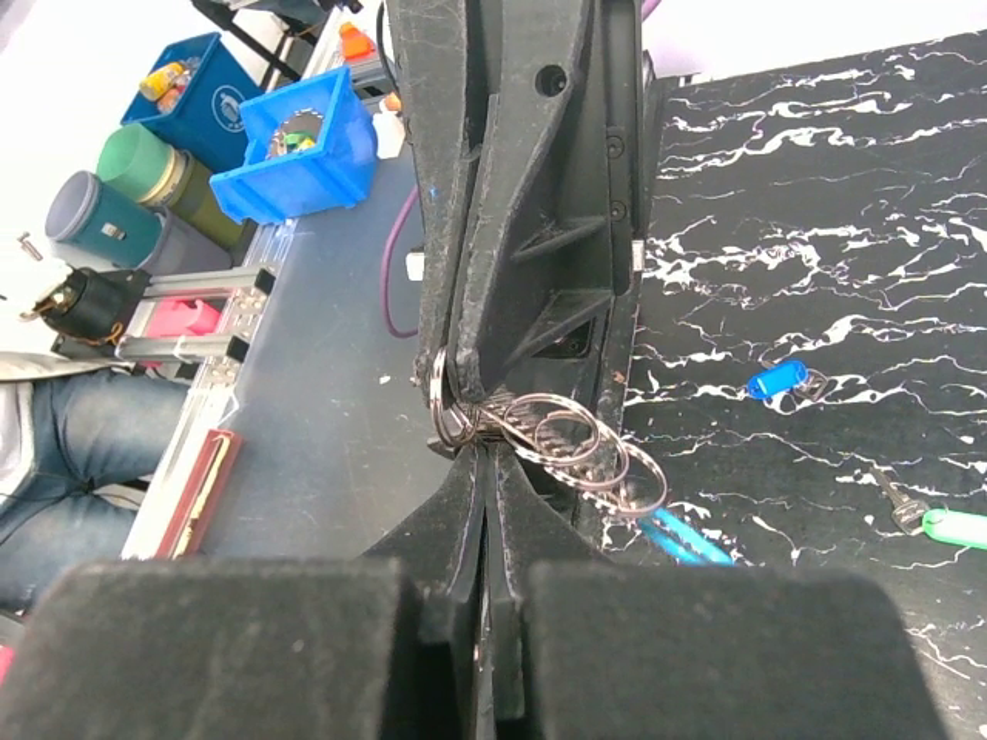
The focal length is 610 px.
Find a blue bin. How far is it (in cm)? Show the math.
Pixel: (204, 127)
Opposite edges: (178, 147), (228, 51)
Size in pixels = sqrt((228 - 178)**2 + (147 - 51)**2) = 108 px
Actual size ~ 39.4 cm
Depth = focal length * actual size / size in pixels = 610 * 39.4 / 108 = 222.5 cm
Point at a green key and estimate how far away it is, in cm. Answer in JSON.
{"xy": [953, 528], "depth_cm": 41.2}
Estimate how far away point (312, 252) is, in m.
0.863
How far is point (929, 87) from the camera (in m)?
0.560
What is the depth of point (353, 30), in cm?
98.6
